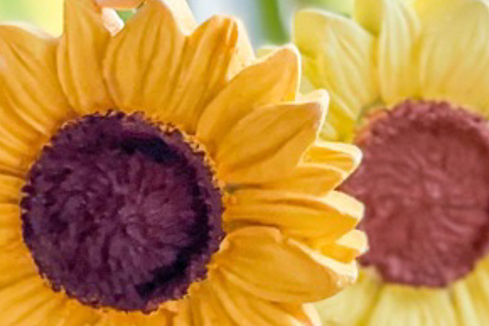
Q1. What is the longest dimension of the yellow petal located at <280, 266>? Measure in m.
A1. roughly 0.017m

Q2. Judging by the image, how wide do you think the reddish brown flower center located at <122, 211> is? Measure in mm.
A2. roughly 25mm

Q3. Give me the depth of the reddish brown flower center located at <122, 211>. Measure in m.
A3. roughly 0.272m

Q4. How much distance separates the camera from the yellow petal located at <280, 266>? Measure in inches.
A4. roughly 10.8in

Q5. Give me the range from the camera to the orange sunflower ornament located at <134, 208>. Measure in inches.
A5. roughly 10.7in

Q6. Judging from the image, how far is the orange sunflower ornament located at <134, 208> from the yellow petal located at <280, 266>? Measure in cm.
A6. roughly 2.0cm

